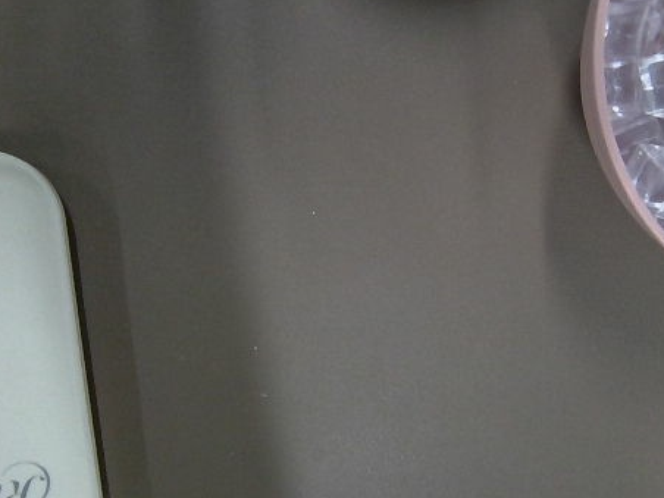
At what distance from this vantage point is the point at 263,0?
33.3cm

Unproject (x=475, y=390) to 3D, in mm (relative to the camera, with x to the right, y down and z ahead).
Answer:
(75, 74, 352)

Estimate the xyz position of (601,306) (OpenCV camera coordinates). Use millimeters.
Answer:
(140, 30, 345)

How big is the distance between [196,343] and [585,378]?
204mm

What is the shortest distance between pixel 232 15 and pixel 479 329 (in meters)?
0.199

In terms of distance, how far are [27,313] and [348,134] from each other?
0.187 metres

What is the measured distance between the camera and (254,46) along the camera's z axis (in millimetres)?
336

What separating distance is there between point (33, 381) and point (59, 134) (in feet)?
0.417

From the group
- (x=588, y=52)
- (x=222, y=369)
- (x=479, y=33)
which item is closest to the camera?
(x=588, y=52)

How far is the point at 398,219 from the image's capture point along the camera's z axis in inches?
13.51

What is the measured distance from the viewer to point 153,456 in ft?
1.185

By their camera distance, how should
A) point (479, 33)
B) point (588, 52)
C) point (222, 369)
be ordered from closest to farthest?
point (588, 52) → point (479, 33) → point (222, 369)

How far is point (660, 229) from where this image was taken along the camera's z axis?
0.243 m

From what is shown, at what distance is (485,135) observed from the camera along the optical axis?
0.337 meters

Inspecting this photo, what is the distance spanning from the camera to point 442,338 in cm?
34.9

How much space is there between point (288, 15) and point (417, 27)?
6.3 cm

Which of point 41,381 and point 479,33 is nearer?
point 479,33

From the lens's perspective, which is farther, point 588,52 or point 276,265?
point 276,265

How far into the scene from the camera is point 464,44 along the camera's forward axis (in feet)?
1.091

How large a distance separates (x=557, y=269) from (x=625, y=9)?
0.131 meters

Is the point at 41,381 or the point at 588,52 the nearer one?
the point at 588,52

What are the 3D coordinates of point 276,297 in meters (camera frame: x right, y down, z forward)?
(-0.028, 0.025, 0.350)

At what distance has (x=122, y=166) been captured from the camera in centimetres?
34.5
